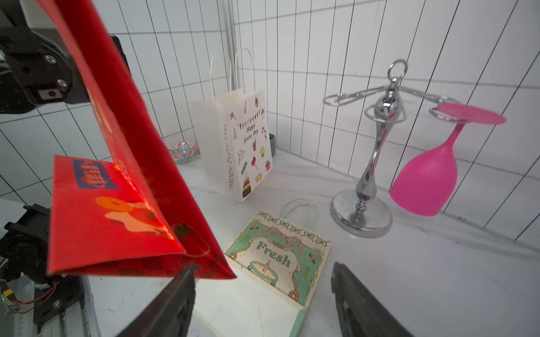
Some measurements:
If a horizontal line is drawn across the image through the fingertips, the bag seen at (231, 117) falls above it.
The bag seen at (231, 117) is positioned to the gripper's left.
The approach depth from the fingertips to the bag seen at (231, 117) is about 39 centimetres.
